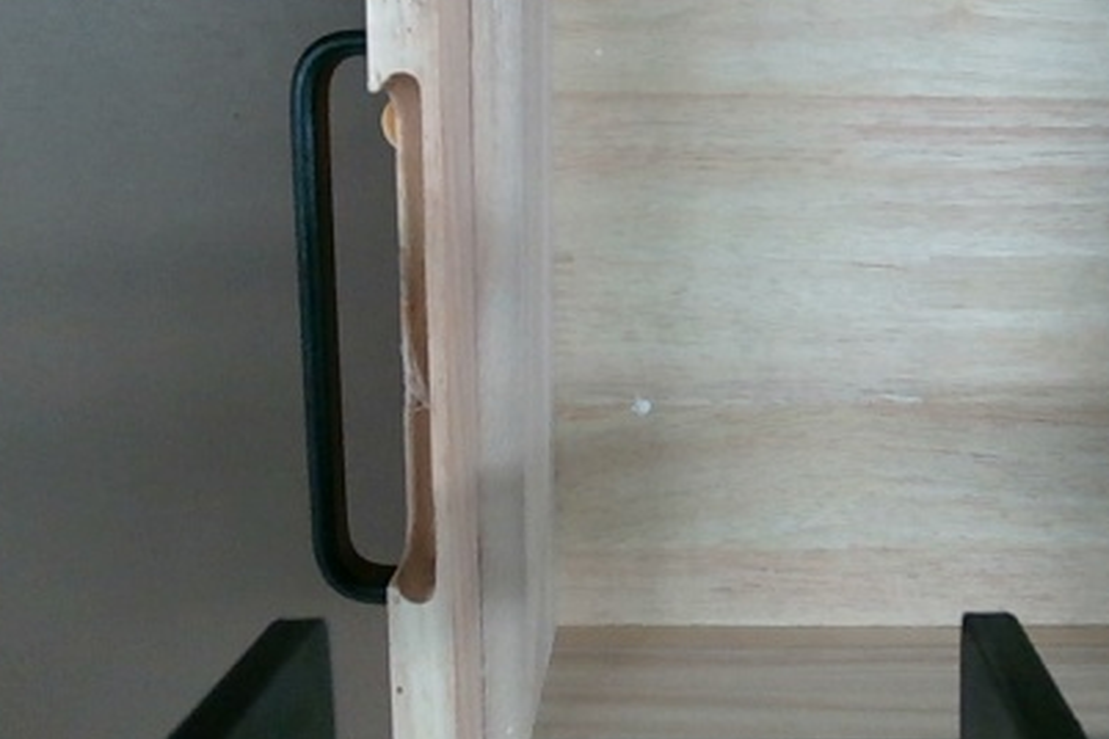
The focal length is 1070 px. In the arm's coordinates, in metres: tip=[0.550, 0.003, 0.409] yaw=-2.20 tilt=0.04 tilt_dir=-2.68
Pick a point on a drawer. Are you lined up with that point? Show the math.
Drawer: pixel (944, 180)
Going straight down, the gripper lands at: (656, 286)
Offset right in the image ≈ 0.096 m
Offset up in the image ≈ 0.034 m
Image right, in the arm's axes = (cos(yaw), sin(yaw)) = (cos(-2.20), sin(-2.20)) = (-0.589, -0.808)
Image up, in the arm's axes = (-sin(yaw), cos(yaw)) = (0.808, -0.589)
Move = offset right × image right + offset up × image up = 0.096 × (-0.589, -0.808) + 0.034 × (0.808, -0.589) = (-0.029, -0.098) m
New position = tip + move = (0.550, 0.003) + (-0.029, -0.098) = (0.521, -0.095) m
Length of the move = √((-0.029)² + (-0.098)²) = 0.102 m
Lined up (within 0.02 m)? 0.102 ≥ 0.02, so no
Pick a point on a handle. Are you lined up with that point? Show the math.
Handle: pixel (362, 580)
Going straight down, the gripper lands at: (656, 286)
Offset right in the image ≈ -0.088 m
Offset up in the image ≈ -0.076 m
Image right, in the arm's axes = (cos(yaw), sin(yaw)) = (cos(-2.20), sin(-2.20)) = (-0.589, -0.808)
Image up, in the arm's axes = (-sin(yaw), cos(yaw)) = (0.808, -0.589)
Move = offset right × image right + offset up × image up = -0.088 × (-0.589, -0.808) + (-0.076) × (0.808, -0.589) = (-0.010, 0.116) m
New position = tip + move = (0.550, 0.003) + (-0.010, 0.116) = (0.540, 0.119) m
Length of the move = √((-0.010)² + 0.116²) = 0.116 m
Lined up (within 0.02 m)? 0.116 ≥ 0.02, so no
